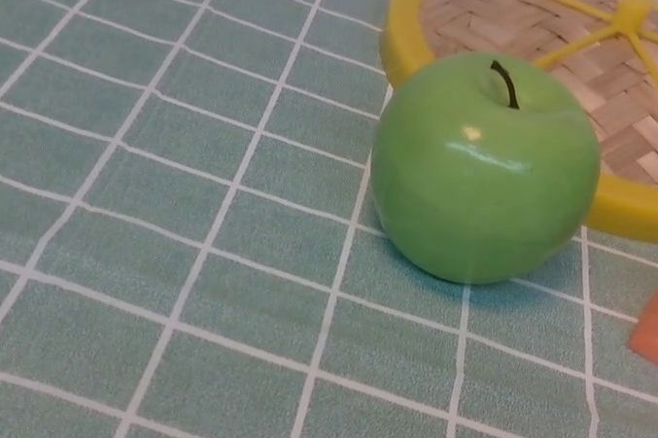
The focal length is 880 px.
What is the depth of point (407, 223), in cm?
30.5
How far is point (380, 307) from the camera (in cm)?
31.1
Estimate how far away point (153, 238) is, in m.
0.30
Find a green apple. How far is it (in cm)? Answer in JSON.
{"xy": [484, 163], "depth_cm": 28.4}
